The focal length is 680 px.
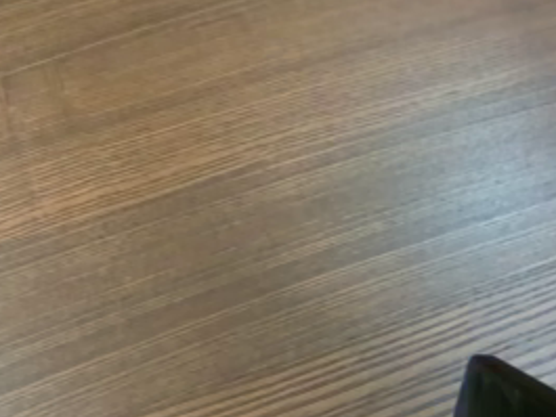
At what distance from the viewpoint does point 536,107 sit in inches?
20.30

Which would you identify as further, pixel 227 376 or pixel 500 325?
pixel 500 325

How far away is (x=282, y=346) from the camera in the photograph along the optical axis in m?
0.43

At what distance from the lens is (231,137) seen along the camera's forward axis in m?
0.44

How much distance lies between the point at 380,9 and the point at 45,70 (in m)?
0.24

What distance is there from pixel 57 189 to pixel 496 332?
0.29m

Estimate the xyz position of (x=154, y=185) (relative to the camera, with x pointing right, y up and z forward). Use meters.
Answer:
(-0.078, 0.014, 0.422)

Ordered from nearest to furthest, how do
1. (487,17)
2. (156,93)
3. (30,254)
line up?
(30,254), (156,93), (487,17)

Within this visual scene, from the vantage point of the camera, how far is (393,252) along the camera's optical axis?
465 mm

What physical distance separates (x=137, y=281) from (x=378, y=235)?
0.16 m

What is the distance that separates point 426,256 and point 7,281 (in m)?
0.27

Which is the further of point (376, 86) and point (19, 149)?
point (376, 86)

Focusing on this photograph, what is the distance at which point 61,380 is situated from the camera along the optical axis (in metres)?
0.39

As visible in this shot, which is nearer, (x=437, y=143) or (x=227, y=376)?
(x=227, y=376)

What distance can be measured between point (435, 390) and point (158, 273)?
0.19m

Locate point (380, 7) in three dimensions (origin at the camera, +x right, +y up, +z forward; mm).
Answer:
(70, 142, 492)

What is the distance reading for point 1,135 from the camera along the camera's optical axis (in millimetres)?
397

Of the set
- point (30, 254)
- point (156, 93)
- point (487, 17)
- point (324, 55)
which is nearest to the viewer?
point (30, 254)

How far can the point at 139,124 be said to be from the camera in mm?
425

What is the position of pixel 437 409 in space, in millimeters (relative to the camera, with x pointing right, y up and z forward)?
(94, -122, 457)

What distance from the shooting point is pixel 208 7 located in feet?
1.48

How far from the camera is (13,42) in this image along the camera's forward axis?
16.03 inches
